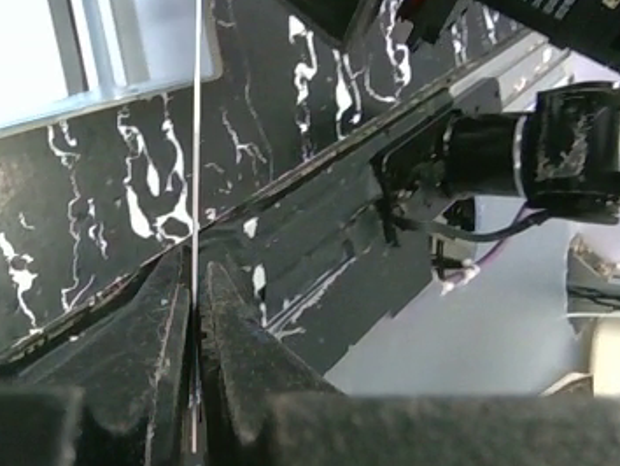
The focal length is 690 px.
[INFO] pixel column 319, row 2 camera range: 25.4 centimeters
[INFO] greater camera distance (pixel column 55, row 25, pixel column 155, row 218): pixel column 155, row 218
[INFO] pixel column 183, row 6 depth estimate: 30.5 centimeters
